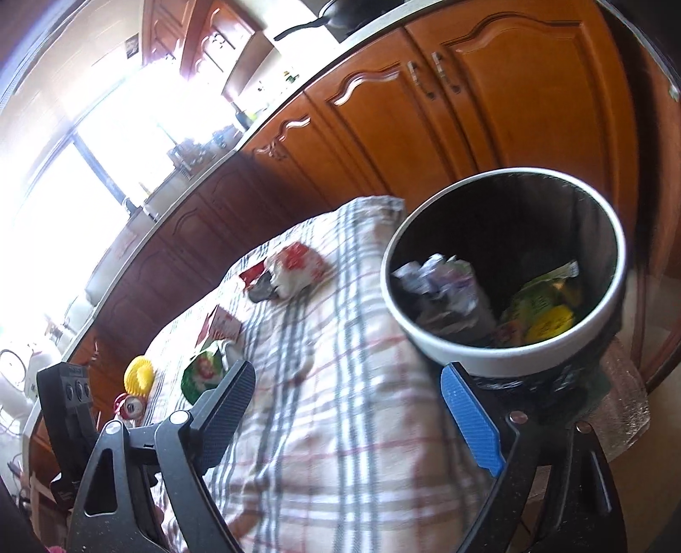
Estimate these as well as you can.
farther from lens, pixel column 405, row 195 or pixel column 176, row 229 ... pixel column 176, row 229
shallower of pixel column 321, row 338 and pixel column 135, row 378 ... pixel column 321, row 338
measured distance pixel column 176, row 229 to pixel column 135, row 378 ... 120.8 centimeters
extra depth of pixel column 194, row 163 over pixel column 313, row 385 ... 133.1 centimeters
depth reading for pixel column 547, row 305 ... 20.7 centimeters
